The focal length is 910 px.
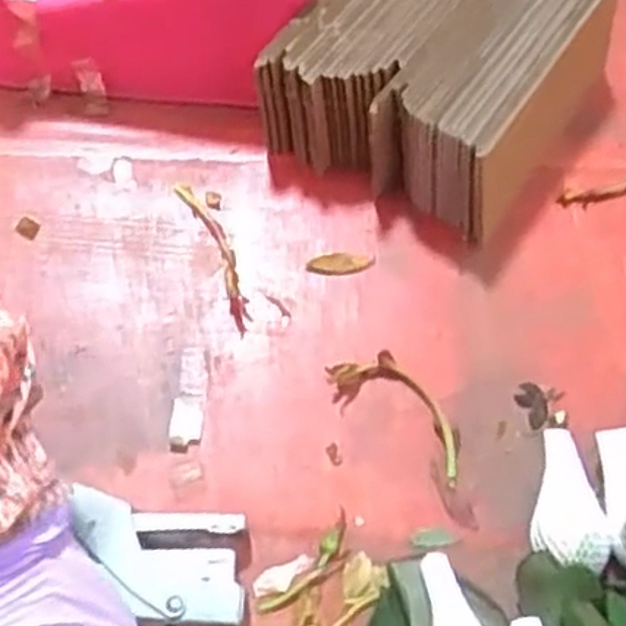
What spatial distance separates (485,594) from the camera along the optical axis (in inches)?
16.91

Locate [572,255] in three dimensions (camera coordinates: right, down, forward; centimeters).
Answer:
(13.9, -3.1, 50.1)

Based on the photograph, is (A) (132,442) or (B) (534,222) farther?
(B) (534,222)

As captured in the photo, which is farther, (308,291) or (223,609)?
(308,291)

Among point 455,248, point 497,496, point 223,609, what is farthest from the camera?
point 455,248

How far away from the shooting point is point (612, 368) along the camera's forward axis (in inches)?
18.65

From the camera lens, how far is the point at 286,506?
0.444 metres

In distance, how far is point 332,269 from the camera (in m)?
0.492

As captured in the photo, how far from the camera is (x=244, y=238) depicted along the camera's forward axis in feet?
1.631

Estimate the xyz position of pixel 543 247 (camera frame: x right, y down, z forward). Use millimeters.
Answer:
(124, -36, 500)

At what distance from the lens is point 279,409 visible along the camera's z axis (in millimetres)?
462

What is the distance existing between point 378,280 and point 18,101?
0.237 meters

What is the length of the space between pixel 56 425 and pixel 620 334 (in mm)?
292

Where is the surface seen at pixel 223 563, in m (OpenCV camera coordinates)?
(-0.040, 0.112, 0.410)

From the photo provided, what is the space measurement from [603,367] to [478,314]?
0.067 m

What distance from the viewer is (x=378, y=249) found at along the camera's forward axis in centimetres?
49.8

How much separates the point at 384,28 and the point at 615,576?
28.2cm

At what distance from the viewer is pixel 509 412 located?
0.465 metres

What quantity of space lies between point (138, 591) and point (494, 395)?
0.648 feet

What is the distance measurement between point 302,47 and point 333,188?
0.291 feet

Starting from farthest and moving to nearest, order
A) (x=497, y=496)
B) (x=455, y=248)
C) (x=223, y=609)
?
(x=455, y=248) > (x=497, y=496) > (x=223, y=609)

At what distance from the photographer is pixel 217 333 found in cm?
47.6

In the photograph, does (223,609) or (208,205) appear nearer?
(223,609)
